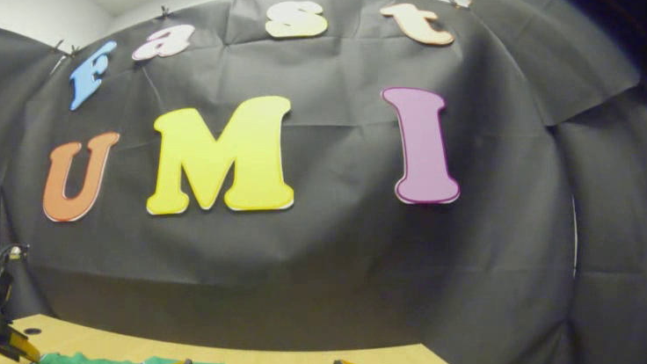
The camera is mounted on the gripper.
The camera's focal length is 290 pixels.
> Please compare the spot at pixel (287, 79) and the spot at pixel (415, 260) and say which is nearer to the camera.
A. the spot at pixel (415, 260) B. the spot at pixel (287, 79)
A. the spot at pixel (415, 260)
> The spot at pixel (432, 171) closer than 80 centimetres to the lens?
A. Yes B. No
A. Yes
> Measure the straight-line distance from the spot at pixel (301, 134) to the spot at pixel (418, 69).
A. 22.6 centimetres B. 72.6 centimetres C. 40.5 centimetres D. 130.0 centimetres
C. 40.5 centimetres
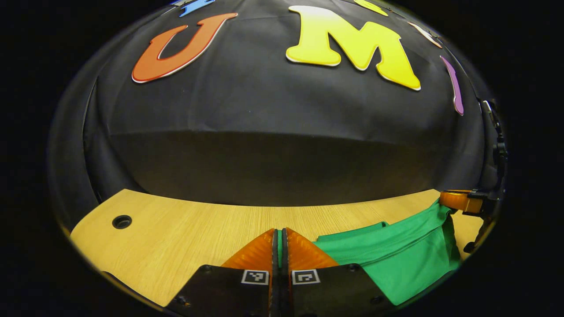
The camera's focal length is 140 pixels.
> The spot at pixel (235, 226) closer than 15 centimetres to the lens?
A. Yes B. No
B. No
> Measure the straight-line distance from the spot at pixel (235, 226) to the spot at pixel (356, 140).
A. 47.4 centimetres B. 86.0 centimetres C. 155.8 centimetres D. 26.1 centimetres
D. 26.1 centimetres
